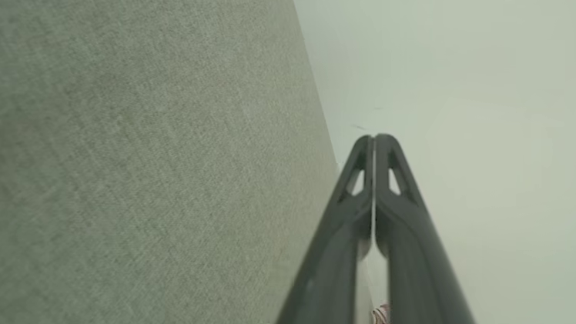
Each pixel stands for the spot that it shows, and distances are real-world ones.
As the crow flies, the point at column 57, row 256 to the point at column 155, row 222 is five centimetres.
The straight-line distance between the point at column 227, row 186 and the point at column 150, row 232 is six centimetres.
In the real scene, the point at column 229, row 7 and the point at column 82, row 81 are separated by fourteen centimetres, point to point.
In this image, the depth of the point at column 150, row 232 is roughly nineteen centimetres.
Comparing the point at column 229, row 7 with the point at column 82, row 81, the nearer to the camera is the point at column 82, row 81.
